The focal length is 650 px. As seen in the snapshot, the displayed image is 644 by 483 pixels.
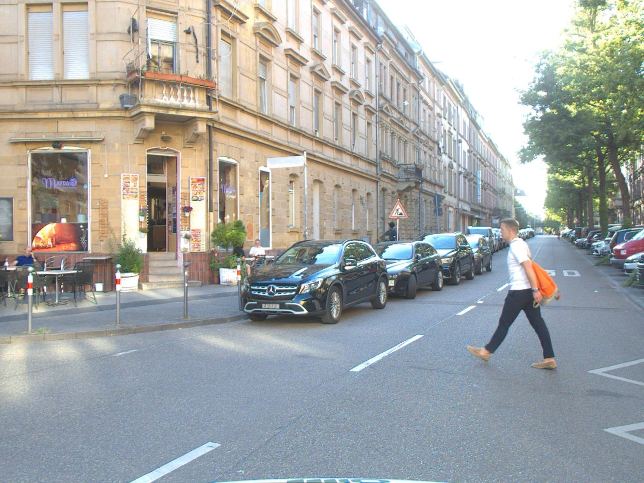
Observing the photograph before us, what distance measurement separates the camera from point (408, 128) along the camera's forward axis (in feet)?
155

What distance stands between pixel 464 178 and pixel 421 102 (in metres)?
25.9

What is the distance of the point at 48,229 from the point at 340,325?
10.3 meters

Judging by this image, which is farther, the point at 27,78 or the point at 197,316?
the point at 27,78

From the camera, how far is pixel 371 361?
26.4ft

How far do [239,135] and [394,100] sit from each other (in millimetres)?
23683

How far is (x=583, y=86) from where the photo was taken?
1960cm

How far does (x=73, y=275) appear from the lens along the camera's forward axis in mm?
15556

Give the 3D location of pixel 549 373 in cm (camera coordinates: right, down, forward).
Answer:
(259, 143, 749)

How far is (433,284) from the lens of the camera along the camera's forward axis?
19058 mm

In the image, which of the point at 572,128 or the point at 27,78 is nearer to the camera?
the point at 27,78

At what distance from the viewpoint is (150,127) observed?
1728 cm

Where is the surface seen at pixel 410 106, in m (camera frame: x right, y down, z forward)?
(6.40, -9.32, 47.34)

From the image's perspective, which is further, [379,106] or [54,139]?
[379,106]

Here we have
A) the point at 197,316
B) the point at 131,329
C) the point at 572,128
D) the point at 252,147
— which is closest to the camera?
the point at 131,329

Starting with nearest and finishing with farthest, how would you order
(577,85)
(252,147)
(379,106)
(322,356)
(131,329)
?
1. (322,356)
2. (131,329)
3. (577,85)
4. (252,147)
5. (379,106)

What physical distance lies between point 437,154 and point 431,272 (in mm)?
41298

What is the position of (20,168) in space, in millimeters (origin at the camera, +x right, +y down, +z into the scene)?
(-8422, -1958, 17930)

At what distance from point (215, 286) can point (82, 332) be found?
797 cm

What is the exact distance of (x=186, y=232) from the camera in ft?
61.8

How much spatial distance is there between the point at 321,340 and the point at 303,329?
1358 millimetres

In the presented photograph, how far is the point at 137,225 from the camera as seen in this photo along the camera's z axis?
17984mm

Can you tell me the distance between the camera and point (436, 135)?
2295 inches
